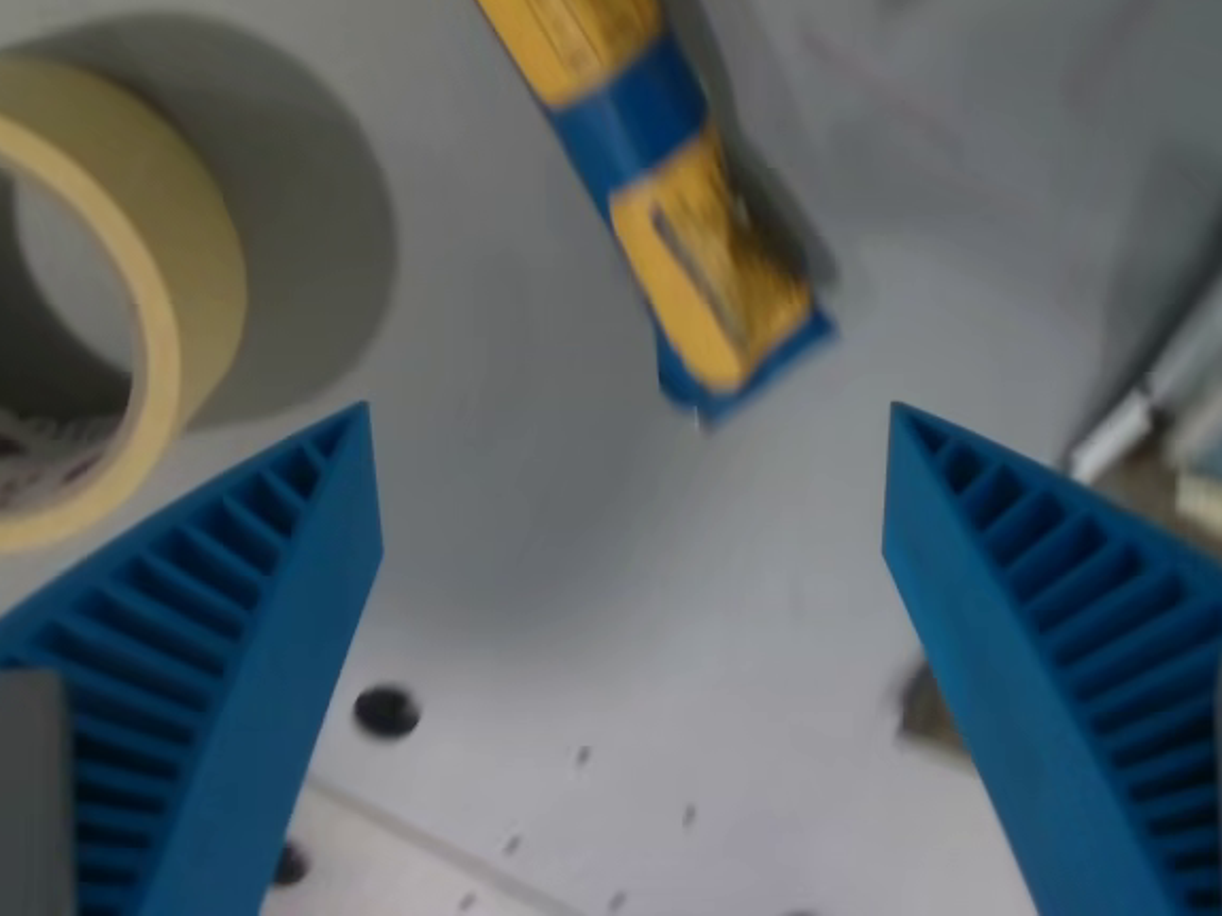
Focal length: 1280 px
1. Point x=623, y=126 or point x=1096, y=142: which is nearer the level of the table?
Point x=1096, y=142.
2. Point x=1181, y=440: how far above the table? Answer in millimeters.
20 mm.
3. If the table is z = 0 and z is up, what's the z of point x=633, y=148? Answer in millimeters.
32 mm.
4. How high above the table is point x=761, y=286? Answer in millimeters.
27 mm.
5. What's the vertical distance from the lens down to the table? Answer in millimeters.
294 mm.
